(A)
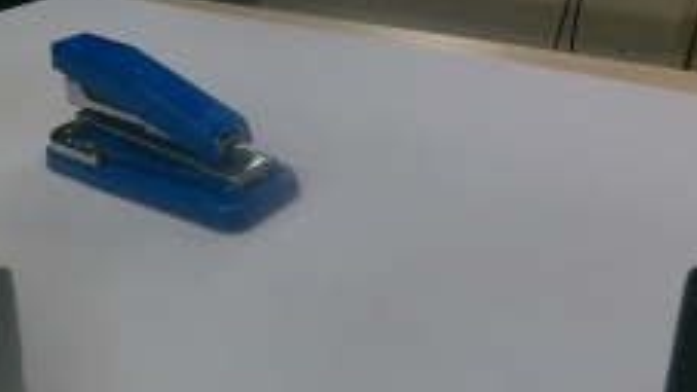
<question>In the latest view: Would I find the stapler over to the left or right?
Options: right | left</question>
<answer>left</answer>
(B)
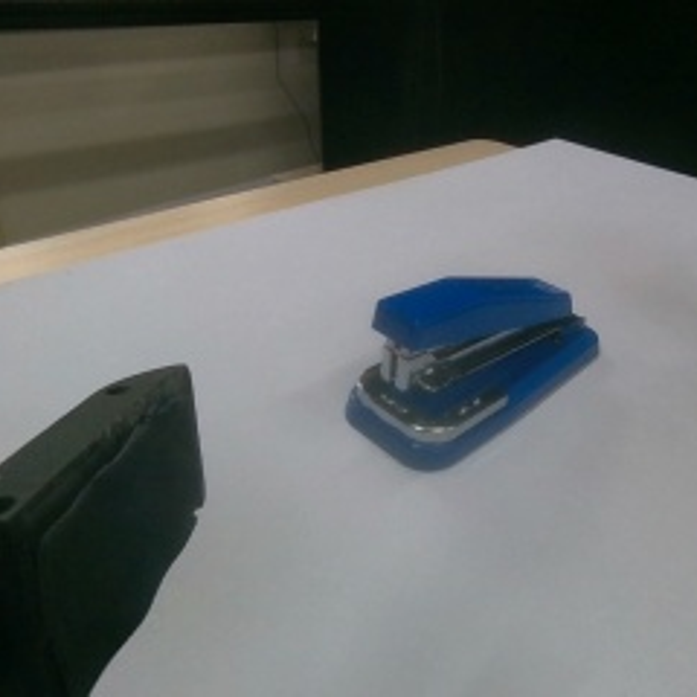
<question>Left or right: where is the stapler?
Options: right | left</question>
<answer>right</answer>
